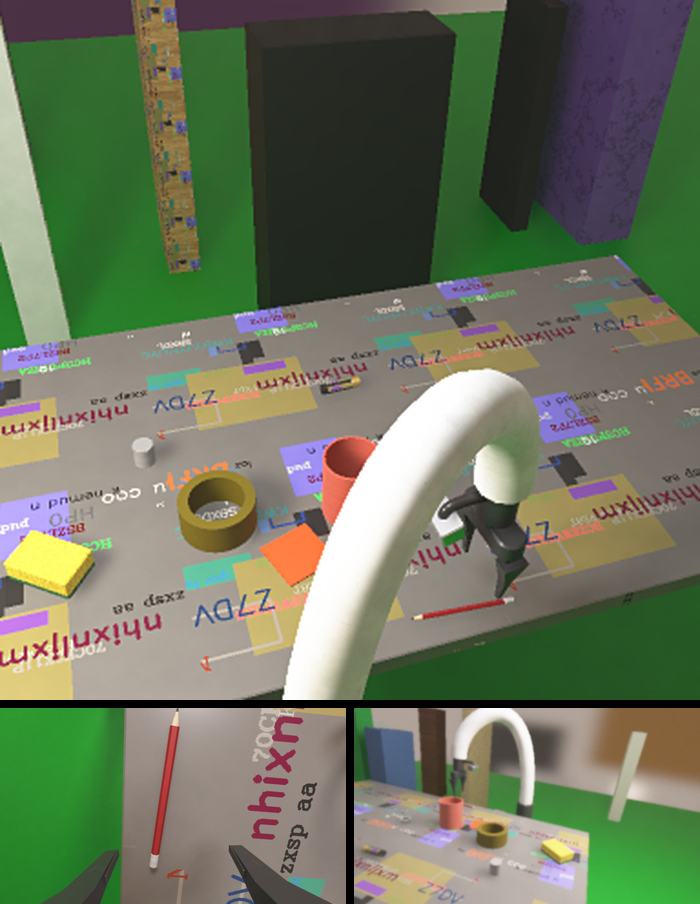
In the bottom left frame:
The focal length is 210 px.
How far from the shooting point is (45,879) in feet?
3.478

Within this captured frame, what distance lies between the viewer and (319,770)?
0.176 metres

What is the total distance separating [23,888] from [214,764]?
1.274 metres

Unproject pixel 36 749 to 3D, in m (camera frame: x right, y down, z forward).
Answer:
(-0.568, -0.233, 0.884)

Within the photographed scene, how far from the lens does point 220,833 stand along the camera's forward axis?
19.1cm

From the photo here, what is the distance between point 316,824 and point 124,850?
0.568 ft

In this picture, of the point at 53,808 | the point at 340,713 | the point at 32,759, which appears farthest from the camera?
the point at 53,808

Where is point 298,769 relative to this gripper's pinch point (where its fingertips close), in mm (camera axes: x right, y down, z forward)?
(103, -57, 46)

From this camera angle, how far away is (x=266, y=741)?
0.169 metres

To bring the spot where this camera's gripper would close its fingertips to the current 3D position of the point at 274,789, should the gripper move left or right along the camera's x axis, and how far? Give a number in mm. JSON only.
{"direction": "right", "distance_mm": 86}

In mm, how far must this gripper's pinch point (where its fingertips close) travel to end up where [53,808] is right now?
987

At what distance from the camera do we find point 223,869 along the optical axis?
0.201 meters

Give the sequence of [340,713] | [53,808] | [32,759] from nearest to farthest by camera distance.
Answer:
[340,713] < [32,759] < [53,808]

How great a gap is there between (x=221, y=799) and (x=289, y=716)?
0.267 feet

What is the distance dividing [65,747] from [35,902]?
0.810 meters

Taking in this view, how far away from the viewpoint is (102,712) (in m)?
0.849

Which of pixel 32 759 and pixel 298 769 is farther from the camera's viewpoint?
pixel 32 759

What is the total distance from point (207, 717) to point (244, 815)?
0.087 meters

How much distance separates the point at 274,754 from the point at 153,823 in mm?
115

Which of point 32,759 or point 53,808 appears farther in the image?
point 53,808

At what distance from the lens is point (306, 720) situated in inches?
6.49

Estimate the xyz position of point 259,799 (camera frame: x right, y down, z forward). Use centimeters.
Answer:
(7.4, -0.5, 18.2)

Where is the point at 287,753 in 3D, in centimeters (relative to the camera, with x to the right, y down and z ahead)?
(9.3, -4.3, 17.2)

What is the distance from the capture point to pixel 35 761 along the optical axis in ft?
2.942

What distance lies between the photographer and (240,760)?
173 millimetres

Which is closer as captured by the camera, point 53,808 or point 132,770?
point 132,770
